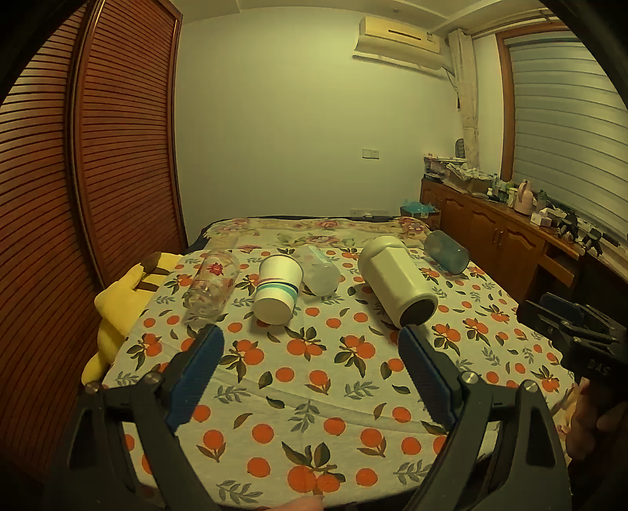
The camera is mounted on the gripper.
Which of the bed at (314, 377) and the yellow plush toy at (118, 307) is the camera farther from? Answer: the yellow plush toy
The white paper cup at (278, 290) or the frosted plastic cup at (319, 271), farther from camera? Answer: the frosted plastic cup
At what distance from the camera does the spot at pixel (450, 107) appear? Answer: 1.87 m
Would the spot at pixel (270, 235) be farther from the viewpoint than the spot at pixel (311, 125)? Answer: no
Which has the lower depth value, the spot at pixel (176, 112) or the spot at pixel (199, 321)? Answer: the spot at pixel (199, 321)
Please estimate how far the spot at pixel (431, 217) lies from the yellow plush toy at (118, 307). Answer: 2.16 m
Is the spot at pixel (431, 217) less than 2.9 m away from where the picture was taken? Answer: yes
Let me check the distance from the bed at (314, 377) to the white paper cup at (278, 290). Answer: 0.12 m
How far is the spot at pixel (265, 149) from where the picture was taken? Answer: 1.98 m
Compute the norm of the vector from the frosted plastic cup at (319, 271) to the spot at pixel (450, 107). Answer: 2.68 m
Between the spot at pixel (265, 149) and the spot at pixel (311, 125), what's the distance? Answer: 0.46 m
